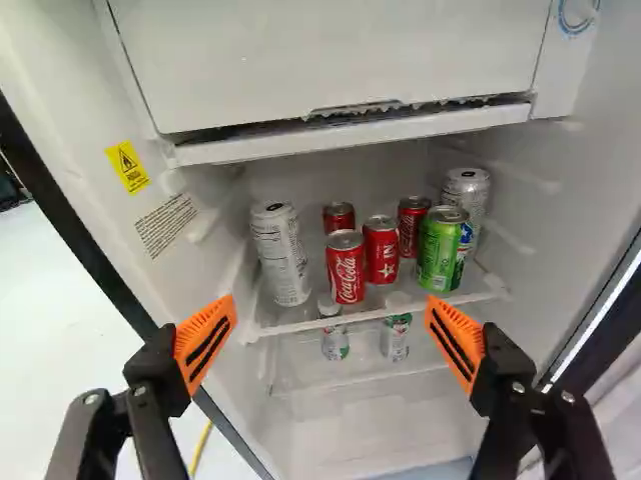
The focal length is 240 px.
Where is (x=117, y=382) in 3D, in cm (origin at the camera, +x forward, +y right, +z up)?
(71.7, -65.2, -40.6)

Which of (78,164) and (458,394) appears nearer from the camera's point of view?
(78,164)

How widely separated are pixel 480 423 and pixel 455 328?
0.59 m

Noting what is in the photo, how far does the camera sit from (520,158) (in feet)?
0.97

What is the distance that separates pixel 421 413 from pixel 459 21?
69.2 centimetres

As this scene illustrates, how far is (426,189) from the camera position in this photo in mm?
546

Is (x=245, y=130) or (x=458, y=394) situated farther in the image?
(x=458, y=394)

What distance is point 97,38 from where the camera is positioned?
15.0 centimetres

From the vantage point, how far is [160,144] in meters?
0.21

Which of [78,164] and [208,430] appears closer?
[78,164]

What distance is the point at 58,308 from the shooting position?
3.419ft

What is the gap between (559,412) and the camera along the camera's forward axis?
0.309 feet

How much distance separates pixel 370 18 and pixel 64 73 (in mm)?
198

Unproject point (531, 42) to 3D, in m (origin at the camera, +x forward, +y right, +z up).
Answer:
(0.193, 0.169, 0.175)

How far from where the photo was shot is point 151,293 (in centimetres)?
18.2

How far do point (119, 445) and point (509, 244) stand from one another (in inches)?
16.81

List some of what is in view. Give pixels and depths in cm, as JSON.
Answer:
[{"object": "tall silver can", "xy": [467, 190], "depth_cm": 32.9}, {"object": "green can", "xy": [441, 250], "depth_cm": 31.8}, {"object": "tall white can", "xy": [280, 254], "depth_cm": 31.5}]

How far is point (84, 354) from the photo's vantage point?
816mm
